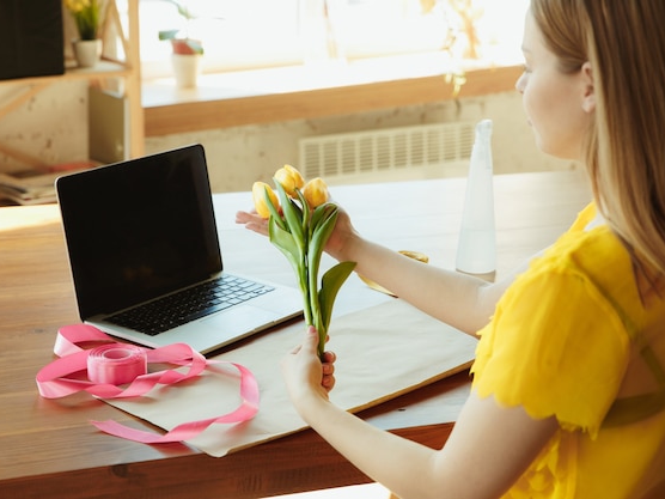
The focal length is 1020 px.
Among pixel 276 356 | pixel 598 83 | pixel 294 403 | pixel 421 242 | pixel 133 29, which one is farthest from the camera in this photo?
pixel 133 29

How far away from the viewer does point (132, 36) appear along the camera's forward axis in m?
2.97

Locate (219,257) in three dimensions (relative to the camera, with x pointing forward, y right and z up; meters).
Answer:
(1.60, -0.18, -0.01)

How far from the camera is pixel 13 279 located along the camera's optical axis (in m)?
1.61

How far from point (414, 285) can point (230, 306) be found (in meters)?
0.28

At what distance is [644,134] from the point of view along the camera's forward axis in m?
0.93

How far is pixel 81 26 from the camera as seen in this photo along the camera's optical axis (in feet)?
9.88

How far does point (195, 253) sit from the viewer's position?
1.56 m

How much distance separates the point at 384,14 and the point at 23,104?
4.85 ft

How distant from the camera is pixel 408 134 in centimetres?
378

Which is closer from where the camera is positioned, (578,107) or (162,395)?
(578,107)

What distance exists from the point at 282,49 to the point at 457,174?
0.82 m

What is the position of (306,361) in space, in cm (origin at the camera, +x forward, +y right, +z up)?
(115, -3, -13)

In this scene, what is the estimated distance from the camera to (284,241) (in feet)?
4.06

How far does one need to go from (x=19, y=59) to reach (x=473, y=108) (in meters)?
1.78

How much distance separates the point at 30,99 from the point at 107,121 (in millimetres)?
247

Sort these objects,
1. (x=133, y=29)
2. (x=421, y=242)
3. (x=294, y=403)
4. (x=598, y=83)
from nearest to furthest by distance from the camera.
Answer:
(x=598, y=83)
(x=294, y=403)
(x=421, y=242)
(x=133, y=29)

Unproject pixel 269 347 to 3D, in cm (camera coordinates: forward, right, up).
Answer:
(136, -8, -13)

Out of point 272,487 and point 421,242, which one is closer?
point 272,487

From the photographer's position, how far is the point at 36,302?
4.99 feet

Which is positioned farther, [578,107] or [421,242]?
[421,242]

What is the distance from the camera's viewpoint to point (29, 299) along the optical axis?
1.53 meters

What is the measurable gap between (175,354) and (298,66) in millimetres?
2675
